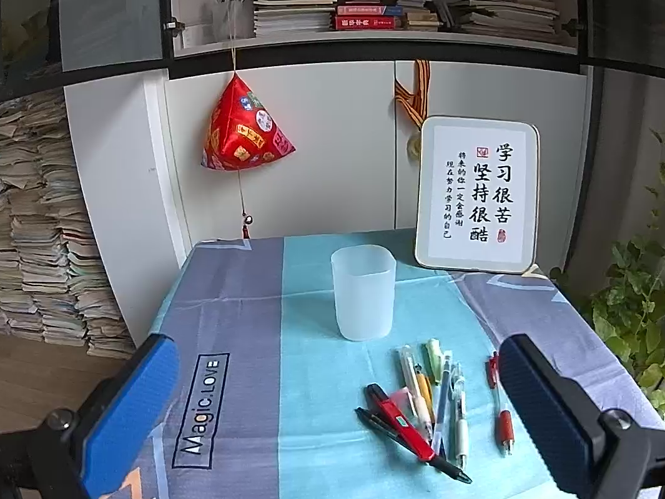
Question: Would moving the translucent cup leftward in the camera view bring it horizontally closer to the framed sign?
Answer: no

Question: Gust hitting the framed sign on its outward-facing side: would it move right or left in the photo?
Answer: left

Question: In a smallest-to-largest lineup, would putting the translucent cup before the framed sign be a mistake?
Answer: no

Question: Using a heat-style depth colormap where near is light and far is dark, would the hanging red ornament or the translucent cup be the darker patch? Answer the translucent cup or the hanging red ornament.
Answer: the hanging red ornament

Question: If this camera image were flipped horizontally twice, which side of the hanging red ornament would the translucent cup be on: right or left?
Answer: right

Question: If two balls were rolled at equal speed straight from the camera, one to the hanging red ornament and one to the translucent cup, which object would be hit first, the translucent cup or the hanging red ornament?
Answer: the translucent cup

